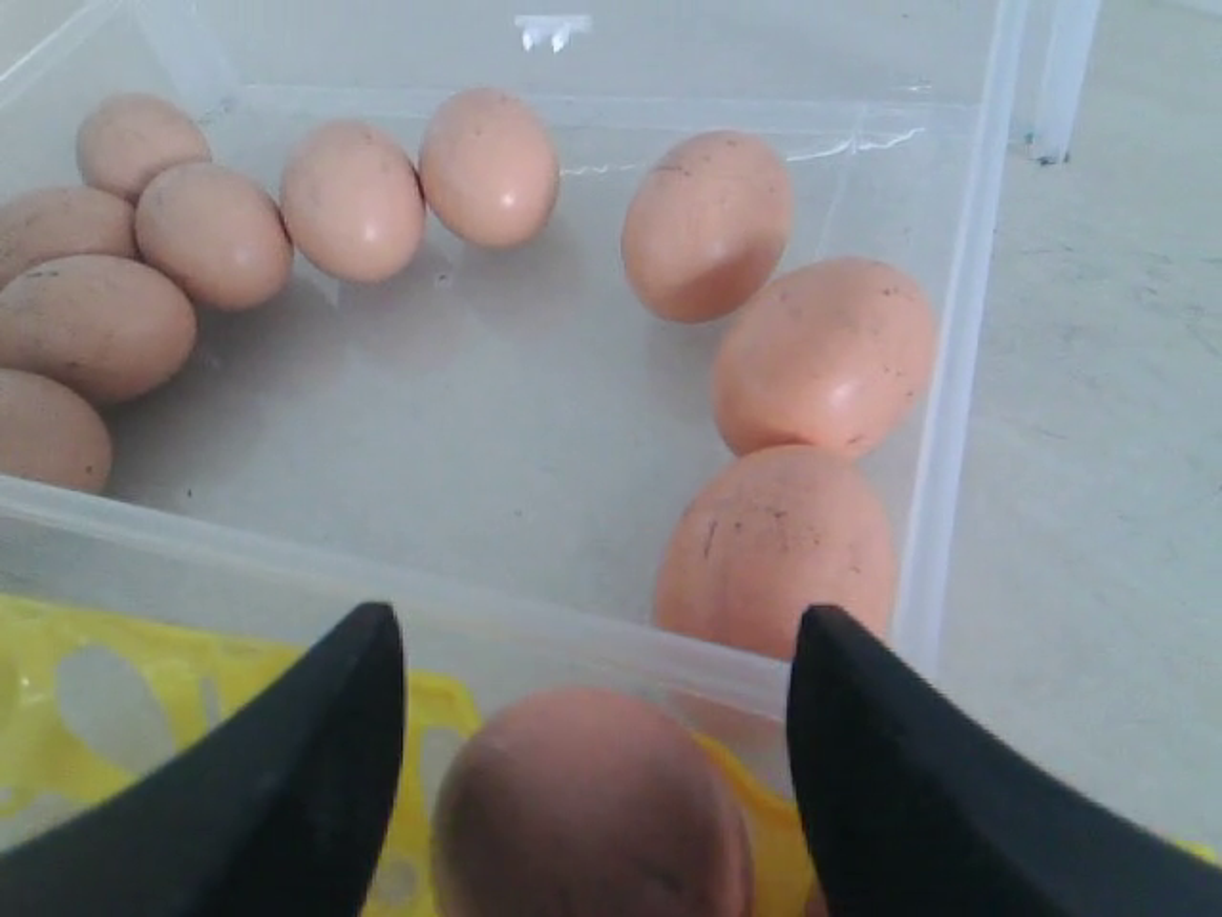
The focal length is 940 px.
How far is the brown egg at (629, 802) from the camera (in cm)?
12.1
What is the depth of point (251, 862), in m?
0.069
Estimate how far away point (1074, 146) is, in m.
0.302
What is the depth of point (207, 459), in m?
0.270
